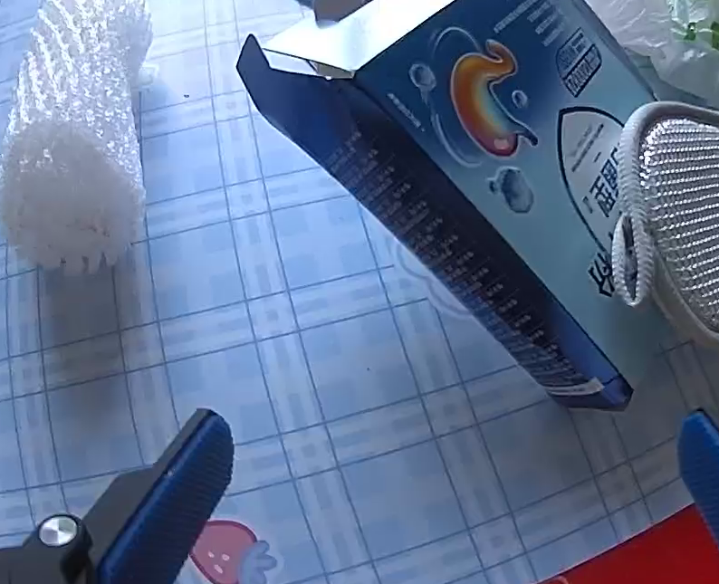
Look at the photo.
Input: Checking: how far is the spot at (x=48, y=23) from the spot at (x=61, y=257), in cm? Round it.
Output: Roughly 9cm in a straight line.
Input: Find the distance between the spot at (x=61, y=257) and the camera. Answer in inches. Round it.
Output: Approximately 7in.
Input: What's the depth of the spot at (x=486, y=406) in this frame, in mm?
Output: 195mm.
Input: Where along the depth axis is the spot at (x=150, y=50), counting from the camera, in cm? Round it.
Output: It's about 25cm away.
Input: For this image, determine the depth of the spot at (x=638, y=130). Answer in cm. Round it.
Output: It's roughly 16cm from the lens.
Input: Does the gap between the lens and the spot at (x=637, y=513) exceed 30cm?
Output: no
